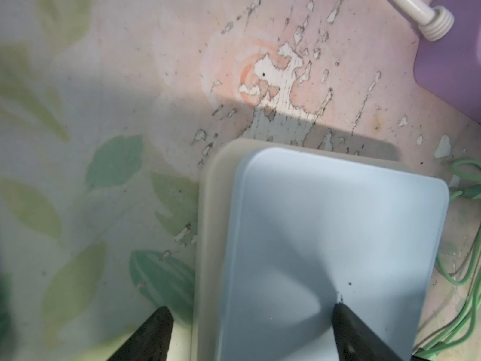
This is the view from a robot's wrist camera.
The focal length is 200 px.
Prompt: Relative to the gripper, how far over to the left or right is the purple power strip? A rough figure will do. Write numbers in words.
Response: right five inches

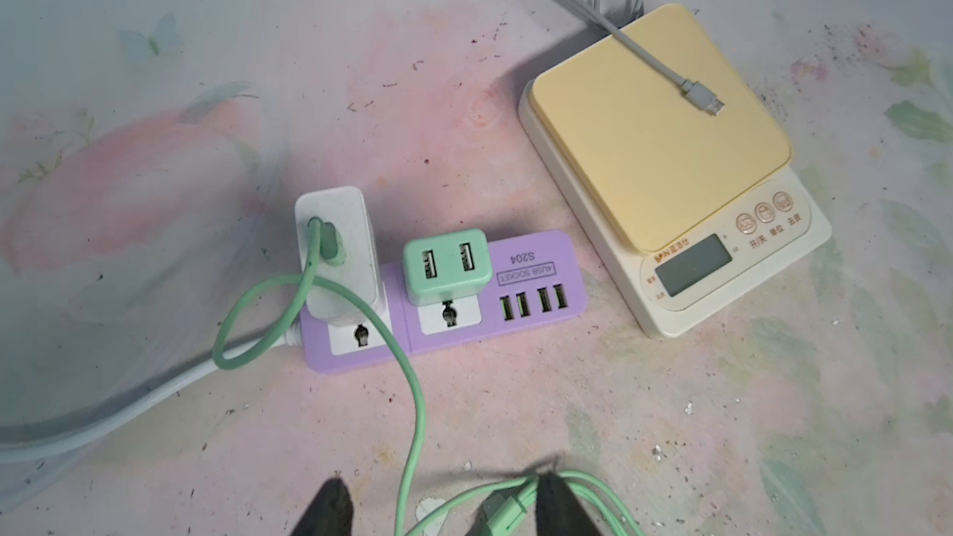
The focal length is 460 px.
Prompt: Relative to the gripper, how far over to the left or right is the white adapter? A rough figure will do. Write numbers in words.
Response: left two inches

